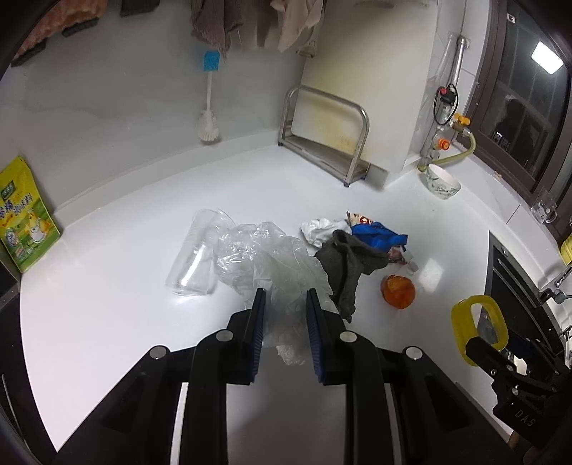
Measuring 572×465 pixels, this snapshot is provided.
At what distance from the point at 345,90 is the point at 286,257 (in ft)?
1.245

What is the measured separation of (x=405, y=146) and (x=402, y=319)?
283 mm

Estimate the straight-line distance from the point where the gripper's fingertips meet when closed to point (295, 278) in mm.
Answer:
13

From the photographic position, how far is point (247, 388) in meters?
0.173

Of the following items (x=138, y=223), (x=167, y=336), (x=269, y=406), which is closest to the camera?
(x=269, y=406)

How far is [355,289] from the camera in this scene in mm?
248

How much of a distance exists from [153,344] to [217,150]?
382 mm

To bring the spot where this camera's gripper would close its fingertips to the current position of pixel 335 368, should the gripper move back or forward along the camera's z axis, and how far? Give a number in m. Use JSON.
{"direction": "back", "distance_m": 0.066}

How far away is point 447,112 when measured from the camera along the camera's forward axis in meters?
0.427

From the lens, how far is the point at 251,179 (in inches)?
15.67

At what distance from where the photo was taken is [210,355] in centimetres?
6.4

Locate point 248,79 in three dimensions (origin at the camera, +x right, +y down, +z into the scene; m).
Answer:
(-0.075, -0.320, 0.348)

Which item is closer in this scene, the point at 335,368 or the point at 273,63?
the point at 335,368

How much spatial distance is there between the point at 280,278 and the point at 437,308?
0.278m

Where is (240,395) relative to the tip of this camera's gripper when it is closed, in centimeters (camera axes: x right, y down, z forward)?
(-4.4, 11.3, 3.7)

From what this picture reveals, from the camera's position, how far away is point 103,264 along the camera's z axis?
226 mm

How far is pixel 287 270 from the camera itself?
135mm

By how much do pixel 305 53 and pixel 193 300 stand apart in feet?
1.635

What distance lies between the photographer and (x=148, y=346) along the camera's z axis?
17.8cm

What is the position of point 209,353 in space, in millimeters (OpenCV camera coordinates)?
(-26, 39, 65)

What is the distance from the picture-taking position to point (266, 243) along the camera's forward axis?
0.497ft

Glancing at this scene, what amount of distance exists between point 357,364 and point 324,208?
32.8 cm

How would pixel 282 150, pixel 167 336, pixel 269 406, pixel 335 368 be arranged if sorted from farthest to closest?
pixel 282 150 → pixel 167 336 → pixel 269 406 → pixel 335 368

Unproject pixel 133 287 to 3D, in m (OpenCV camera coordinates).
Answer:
(-0.189, 0.059, 0.218)

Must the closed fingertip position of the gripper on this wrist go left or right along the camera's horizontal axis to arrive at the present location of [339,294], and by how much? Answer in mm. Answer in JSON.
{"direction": "right", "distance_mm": 55}

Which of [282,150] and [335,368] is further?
[282,150]

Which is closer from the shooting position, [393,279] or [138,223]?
[393,279]
